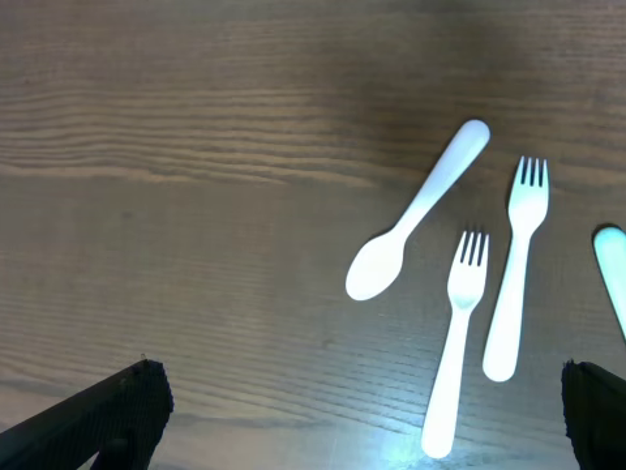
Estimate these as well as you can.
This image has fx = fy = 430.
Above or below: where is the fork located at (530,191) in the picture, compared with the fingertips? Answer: The fork located at (530,191) appears above the fingertips in the picture.
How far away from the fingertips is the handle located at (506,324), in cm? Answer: Roughly 22.9 cm.
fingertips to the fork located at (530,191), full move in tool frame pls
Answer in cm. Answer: In the gripper frame, the offset from the fingertips to the fork located at (530,191) is 12.1 cm right, 3.1 cm down and 21.2 cm forward.
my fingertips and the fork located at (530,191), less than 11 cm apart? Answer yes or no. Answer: No
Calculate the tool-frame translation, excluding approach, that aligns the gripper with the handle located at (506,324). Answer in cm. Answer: It's 10.4 cm right and 11.5 cm down.
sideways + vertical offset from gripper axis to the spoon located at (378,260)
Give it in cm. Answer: It's 1.4 cm right and 8.4 cm down in the gripper's frame.
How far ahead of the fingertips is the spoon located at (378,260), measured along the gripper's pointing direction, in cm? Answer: 20.6 cm ahead.
